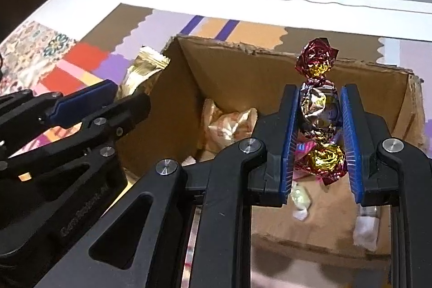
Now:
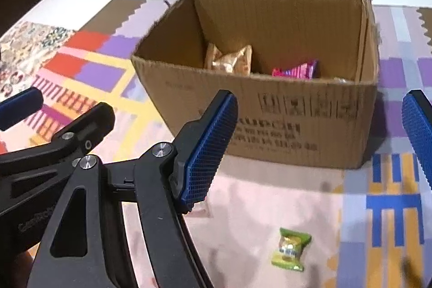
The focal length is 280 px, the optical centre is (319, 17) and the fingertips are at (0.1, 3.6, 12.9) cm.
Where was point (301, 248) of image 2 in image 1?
out of view
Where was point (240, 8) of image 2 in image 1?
[241, 66]
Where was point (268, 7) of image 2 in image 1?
[277, 68]
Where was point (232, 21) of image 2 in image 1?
[233, 78]
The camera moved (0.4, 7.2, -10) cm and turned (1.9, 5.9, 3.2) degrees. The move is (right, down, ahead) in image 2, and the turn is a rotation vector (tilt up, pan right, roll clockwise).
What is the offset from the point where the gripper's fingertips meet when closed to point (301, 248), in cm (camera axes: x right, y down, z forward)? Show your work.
In image 1: out of view, so can't triangulate
Depth by eye ≈ 20.1 cm
Right of the camera ≈ -1.7 cm
Down from the camera ≈ 22.2 cm
Offset = (right, down, depth) − fingertips = (-1.7, 22.2, 20.1) − (0.1, 3.6, 12.9) = (-1.8, 18.6, 7.2) cm
Is that point where the fingertips would close? no
